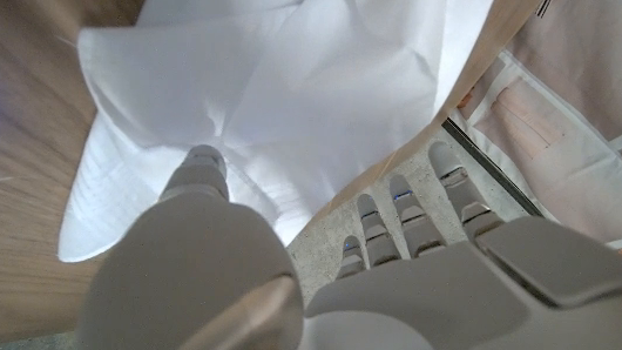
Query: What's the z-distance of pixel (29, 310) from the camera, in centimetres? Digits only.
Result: 24.1
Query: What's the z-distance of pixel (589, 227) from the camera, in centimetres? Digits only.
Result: 46.5
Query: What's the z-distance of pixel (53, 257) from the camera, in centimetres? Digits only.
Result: 20.4
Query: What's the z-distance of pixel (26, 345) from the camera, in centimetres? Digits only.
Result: 51.5
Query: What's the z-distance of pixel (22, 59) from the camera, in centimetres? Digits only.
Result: 10.8
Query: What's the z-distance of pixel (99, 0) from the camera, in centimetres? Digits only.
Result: 10.6
